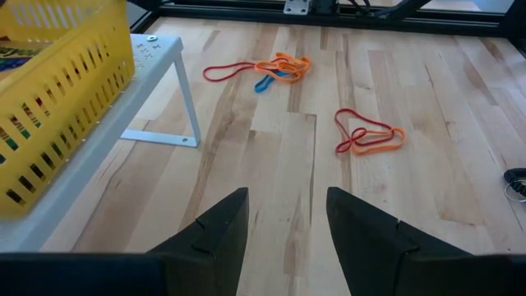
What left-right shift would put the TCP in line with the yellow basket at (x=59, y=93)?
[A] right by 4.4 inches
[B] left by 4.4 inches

B

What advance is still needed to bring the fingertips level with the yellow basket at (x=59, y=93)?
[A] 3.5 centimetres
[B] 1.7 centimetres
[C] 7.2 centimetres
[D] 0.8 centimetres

A

